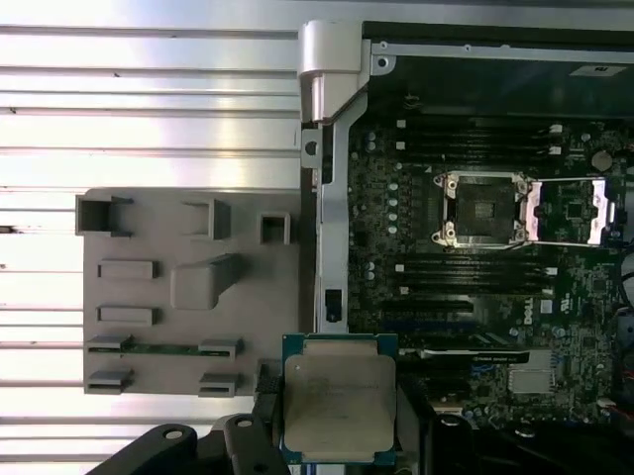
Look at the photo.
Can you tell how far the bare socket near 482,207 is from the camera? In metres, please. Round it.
0.39 m
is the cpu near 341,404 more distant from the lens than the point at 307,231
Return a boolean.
false
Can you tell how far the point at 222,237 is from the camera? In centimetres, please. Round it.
38 cm
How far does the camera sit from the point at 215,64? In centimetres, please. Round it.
39 cm
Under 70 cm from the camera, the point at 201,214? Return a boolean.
true
